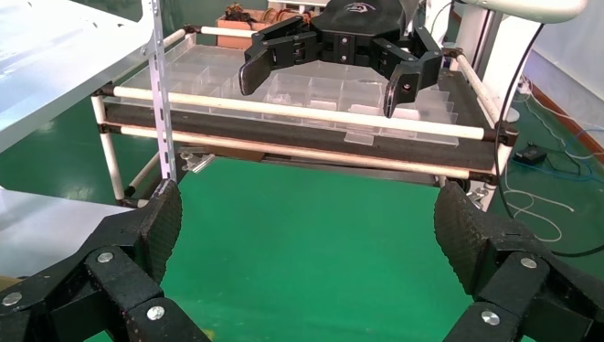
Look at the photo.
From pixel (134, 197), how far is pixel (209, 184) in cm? 61.5 cm
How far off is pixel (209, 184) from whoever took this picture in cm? 77.0 cm
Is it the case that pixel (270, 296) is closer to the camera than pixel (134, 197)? Yes
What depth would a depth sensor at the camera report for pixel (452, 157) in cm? 97.9 cm
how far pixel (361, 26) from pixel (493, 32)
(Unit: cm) 172.8 cm
